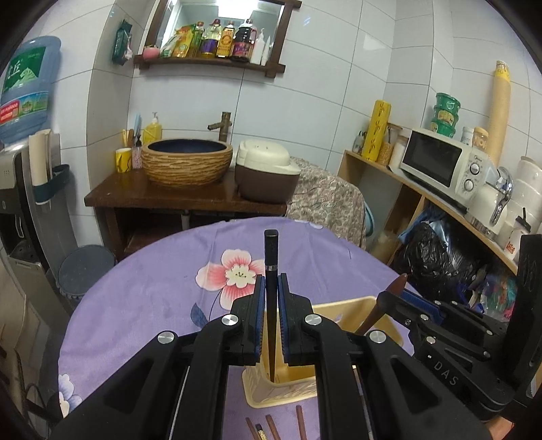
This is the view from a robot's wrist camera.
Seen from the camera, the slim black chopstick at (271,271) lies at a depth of 11 cm.
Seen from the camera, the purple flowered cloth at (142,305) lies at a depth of 28 cm.
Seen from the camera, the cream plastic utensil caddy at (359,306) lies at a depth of 20 cm.
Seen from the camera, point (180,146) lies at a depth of 85 cm.
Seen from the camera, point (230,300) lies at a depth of 34 cm.
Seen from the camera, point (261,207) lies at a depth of 72 cm.
